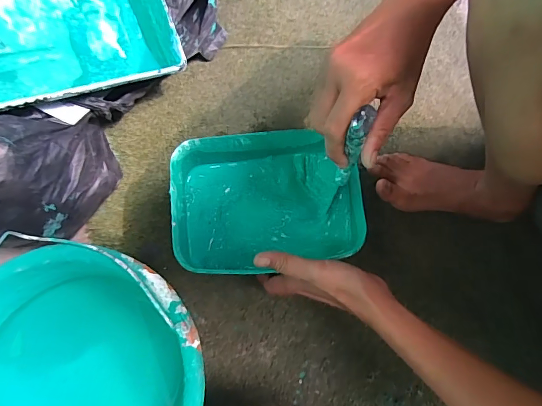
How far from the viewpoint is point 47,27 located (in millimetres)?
465

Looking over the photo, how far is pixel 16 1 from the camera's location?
1.474ft

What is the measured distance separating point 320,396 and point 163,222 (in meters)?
0.29

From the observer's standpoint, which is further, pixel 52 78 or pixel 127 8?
pixel 127 8

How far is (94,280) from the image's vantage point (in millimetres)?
395

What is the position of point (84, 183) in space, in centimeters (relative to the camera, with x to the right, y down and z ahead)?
(-22.4, -2.4, 46.1)

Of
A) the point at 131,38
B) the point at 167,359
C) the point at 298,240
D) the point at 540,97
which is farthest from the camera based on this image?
the point at 131,38

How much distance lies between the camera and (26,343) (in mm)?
383

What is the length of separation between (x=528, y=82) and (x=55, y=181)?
1.441 feet

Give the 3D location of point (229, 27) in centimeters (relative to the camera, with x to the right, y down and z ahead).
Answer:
(-6.5, -27.5, 60.1)

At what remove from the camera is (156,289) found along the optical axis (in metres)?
0.34

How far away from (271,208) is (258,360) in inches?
7.39

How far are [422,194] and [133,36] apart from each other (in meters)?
0.45

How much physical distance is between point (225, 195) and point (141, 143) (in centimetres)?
17.5

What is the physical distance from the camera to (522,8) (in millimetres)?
189

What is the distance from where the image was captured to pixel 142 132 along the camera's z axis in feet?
1.79

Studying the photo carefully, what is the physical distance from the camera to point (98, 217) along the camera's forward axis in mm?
510

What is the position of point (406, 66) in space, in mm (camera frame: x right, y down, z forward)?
(99, -100, 281)

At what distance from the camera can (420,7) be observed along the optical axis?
0.935 ft

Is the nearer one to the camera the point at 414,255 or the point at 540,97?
the point at 540,97

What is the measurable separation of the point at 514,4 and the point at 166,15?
16.60 inches

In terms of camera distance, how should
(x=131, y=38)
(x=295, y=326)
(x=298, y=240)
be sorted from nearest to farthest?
(x=298, y=240)
(x=295, y=326)
(x=131, y=38)

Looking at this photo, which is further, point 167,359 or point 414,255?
point 414,255
